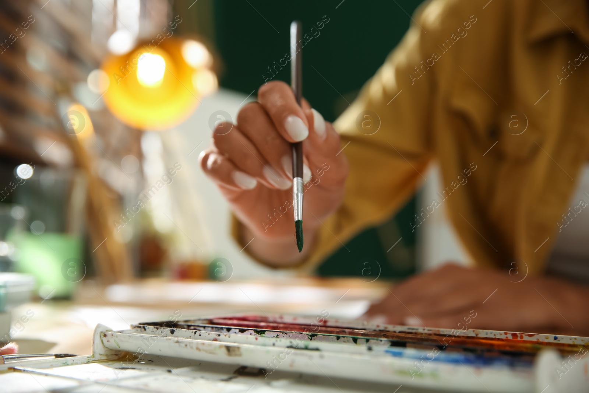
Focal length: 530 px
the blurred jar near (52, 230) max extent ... 139mm
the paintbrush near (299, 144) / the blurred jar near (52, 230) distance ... 385mm
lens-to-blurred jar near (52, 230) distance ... 584mm
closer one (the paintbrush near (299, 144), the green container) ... The paintbrush
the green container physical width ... 81mm
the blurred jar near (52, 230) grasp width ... 74mm
